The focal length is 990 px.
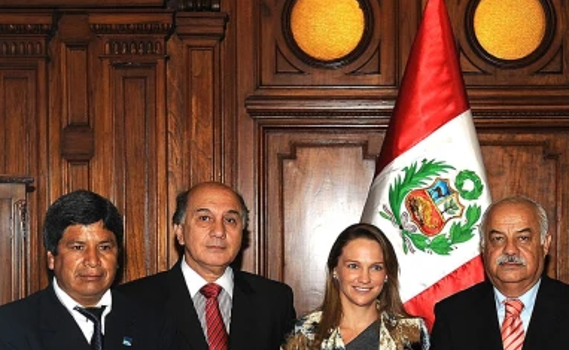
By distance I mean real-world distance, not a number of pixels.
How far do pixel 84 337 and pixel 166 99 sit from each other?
1.80 m

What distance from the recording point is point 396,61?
179 inches

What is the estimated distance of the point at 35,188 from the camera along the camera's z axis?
456 centimetres

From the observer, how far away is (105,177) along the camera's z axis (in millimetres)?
4561

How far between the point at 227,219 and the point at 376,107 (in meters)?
1.43

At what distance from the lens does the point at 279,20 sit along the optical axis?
15.1 ft

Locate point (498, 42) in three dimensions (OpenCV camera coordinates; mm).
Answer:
(977, -609, 4513)

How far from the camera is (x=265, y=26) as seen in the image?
4.62 metres

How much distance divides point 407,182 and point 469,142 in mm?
322

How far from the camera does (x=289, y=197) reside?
4.60 meters

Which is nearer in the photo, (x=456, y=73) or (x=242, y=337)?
(x=242, y=337)

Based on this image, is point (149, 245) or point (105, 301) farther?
point (149, 245)

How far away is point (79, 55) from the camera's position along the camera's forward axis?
182 inches

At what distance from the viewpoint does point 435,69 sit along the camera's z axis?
13.9 feet

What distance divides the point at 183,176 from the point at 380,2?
1.19m

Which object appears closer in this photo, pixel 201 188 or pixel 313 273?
pixel 201 188

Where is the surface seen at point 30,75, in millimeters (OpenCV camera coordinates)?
(-1116, -438, 4631)

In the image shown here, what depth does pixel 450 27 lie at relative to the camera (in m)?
4.31

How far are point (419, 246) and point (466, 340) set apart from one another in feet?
3.47

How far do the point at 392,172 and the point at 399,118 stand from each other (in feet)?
0.79

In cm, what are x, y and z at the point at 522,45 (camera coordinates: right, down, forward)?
(109, -60, 451)
